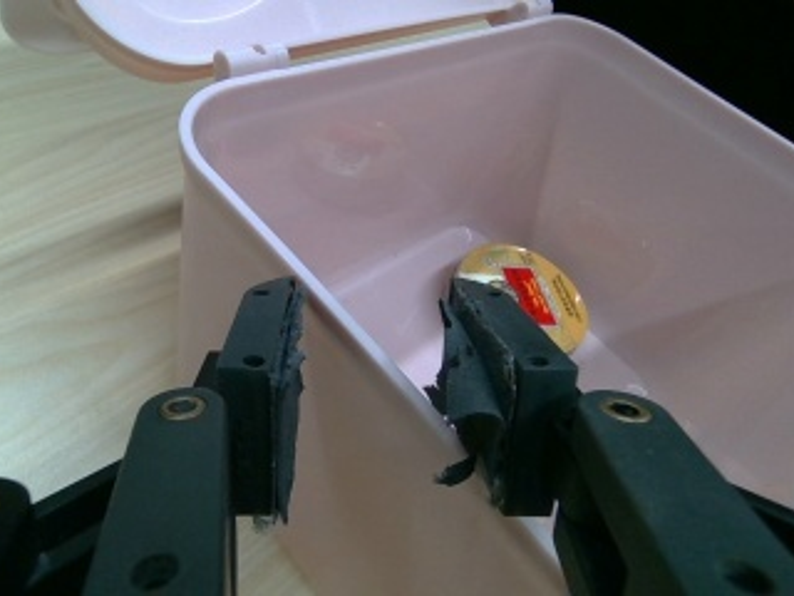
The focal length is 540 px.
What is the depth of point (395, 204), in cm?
25.7
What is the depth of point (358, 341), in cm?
9.0
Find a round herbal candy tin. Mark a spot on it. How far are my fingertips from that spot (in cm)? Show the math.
Where the fingertips would meet: at (373, 333), depth ≈ 11.4 cm
Round herbal candy tin: at (514, 269), depth ≈ 27.7 cm
Ahead = object depth − fingertip depth = 27.7 − 11.4 = 16.3 cm
Right of the fingertips ≈ 8.7 cm
Down from the fingertips ≈ -2.2 cm
Distance = √(ahead² + right² + down²) = √(16.3² + 8.7² + (-2.2)²) = 18.6 cm
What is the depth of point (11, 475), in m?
0.185
